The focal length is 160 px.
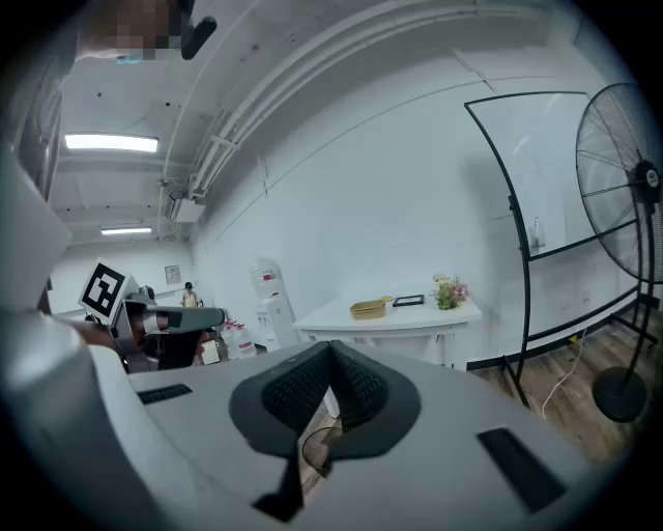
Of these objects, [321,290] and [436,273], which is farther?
[321,290]

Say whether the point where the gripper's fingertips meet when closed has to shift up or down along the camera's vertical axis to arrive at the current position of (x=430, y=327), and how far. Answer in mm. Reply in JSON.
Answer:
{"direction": "down", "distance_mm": 178}

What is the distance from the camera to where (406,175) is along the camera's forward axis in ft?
3.24

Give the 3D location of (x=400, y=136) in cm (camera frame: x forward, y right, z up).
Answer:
(95.4, 53.6, 99.5)

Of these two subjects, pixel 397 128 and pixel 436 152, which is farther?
pixel 397 128

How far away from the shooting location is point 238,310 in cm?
255.9

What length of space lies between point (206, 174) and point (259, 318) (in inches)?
92.42

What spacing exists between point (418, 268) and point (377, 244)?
348mm

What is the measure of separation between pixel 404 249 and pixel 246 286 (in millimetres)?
2289

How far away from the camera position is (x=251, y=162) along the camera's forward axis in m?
1.95

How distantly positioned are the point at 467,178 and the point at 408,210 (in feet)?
1.55

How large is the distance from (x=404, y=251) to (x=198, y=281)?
5.42 m

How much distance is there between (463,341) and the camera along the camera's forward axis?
45.0 cm

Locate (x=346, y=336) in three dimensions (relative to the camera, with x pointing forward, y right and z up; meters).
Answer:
(0.711, 0.073, -0.345)

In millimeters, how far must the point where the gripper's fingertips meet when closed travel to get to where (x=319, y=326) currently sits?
726

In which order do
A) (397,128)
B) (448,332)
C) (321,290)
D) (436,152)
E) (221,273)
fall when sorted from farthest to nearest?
(221,273)
(321,290)
(397,128)
(436,152)
(448,332)

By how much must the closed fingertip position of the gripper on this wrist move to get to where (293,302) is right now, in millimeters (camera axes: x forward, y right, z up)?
(1642, -426, -379)

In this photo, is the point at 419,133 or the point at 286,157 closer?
the point at 419,133

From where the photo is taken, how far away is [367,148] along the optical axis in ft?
3.63

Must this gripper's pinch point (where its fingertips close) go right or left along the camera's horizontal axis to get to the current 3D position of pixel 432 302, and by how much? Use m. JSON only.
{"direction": "right", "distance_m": 0.489}

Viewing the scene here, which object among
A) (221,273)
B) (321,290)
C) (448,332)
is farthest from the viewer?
(221,273)

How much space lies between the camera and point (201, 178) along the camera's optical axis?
1812 mm

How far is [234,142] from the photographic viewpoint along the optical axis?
1450 mm

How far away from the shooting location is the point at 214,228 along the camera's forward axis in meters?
2.79

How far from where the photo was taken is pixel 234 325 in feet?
7.31

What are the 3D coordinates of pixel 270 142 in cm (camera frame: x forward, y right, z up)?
(169.4, -80.1, 162.4)

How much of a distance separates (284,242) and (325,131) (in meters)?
1.25
